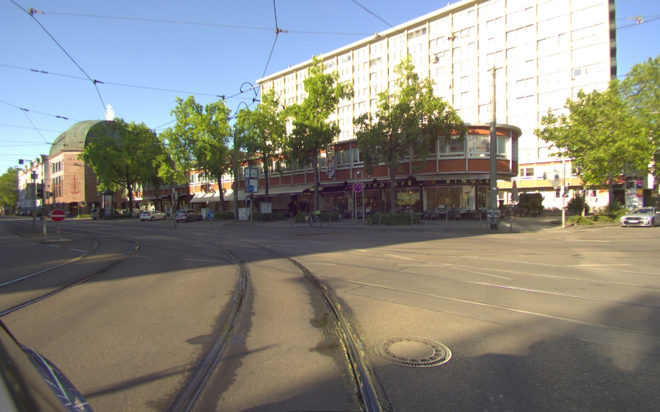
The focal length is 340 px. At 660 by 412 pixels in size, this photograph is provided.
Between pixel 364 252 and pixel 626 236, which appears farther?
pixel 626 236

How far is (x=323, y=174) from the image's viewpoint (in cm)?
3762

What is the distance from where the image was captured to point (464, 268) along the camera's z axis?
26.9 ft

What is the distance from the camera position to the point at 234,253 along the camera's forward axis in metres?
11.9

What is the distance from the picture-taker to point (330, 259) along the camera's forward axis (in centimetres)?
1018

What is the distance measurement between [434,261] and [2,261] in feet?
46.5

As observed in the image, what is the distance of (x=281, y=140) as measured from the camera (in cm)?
3688

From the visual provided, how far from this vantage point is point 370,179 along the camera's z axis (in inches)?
1326

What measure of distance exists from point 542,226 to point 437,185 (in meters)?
9.13

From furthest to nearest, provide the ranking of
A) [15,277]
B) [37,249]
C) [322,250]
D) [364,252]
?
[37,249] → [322,250] → [364,252] → [15,277]

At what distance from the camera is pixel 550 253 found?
1020cm

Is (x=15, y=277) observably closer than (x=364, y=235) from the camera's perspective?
Yes

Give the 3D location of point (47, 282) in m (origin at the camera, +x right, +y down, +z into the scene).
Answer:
(-6.28, 1.70, 7.75)

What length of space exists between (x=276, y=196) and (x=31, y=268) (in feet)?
99.4

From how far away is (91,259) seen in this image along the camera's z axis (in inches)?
455

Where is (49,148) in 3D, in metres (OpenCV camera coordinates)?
(-16.96, -3.35, 21.12)

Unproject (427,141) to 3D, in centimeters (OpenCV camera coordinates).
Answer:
(780, -471, 2616)

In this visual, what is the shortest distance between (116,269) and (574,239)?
56.7 feet

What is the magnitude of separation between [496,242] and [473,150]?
16857 millimetres

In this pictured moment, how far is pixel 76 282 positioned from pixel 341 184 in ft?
97.2

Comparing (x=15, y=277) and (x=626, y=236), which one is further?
(x=626, y=236)

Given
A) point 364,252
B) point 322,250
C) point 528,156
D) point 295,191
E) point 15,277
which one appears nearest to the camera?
point 15,277

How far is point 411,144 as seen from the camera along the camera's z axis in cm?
3061
